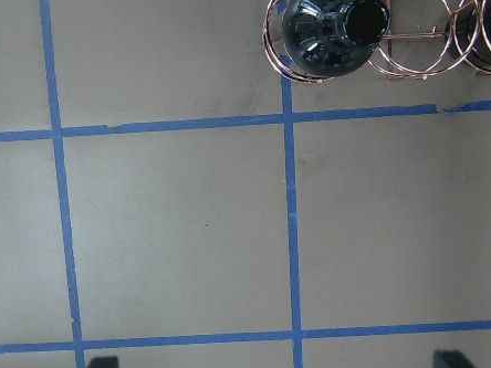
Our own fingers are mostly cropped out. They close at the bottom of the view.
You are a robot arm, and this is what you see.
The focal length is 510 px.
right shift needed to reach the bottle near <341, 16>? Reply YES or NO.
YES
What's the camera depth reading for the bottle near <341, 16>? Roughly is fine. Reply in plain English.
The bottle near <341, 16> is at a depth of 28 centimeters.
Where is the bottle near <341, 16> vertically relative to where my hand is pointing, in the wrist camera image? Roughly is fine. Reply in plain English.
The gripper-frame vertical offset from the gripper line to the bottle near <341, 16> comes out to 13 centimeters up.
